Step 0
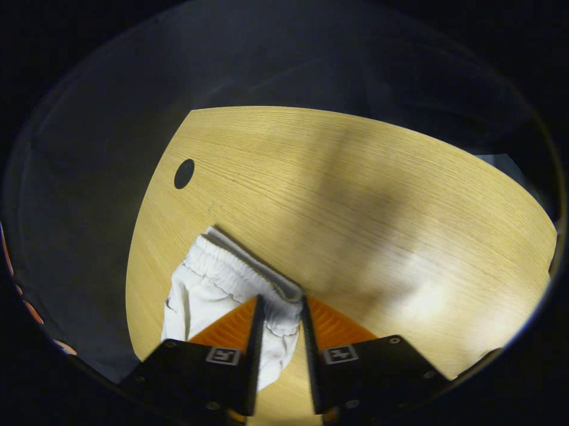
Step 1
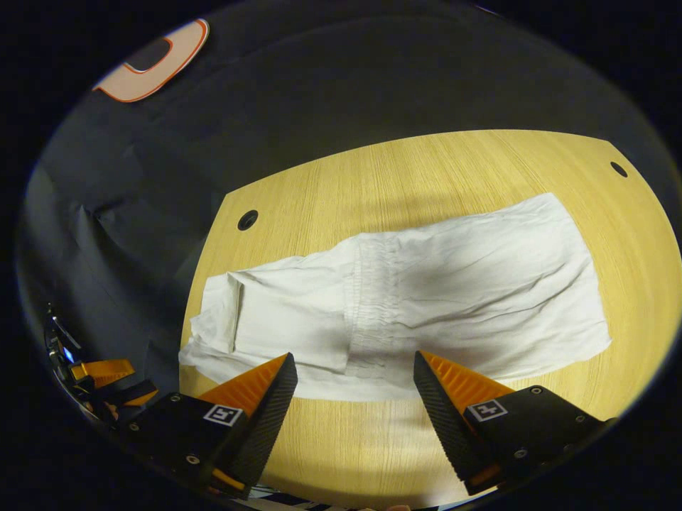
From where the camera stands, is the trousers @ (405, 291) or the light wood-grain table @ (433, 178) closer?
the trousers
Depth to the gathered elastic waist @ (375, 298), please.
22.8cm
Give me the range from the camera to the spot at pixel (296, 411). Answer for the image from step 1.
23.0cm
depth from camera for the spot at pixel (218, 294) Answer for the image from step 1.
38.3cm
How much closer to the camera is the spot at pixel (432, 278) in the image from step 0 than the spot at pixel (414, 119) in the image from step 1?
22.8cm
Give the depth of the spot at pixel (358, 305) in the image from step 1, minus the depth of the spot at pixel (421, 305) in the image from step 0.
12.2cm
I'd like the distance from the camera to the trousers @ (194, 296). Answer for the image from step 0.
18.6cm
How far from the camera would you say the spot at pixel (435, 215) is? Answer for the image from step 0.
12.5cm
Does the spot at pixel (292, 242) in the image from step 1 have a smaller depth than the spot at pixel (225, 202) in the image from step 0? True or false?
false
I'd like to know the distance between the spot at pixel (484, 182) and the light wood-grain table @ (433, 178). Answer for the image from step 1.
8.8cm
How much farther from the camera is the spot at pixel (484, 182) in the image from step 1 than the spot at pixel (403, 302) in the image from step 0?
17.7cm
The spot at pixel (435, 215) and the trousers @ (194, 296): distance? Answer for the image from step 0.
26.9cm
